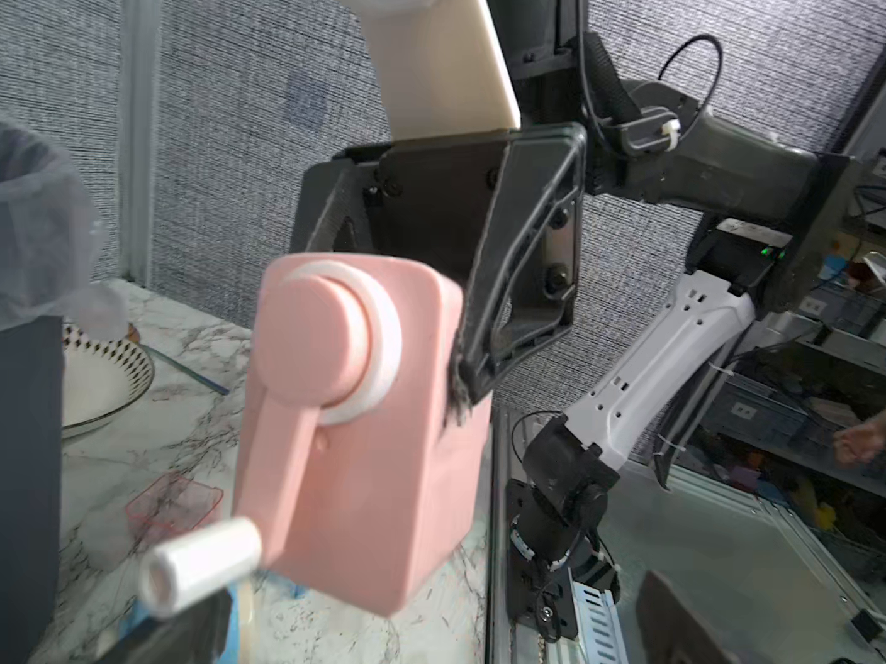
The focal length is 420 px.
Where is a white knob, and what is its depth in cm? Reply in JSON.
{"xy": [198, 568], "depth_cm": 7.3}
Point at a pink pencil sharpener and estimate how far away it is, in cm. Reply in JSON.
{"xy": [362, 436], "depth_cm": 9.4}
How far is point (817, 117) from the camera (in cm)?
54.4
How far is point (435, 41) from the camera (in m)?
0.13
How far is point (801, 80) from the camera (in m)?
0.53
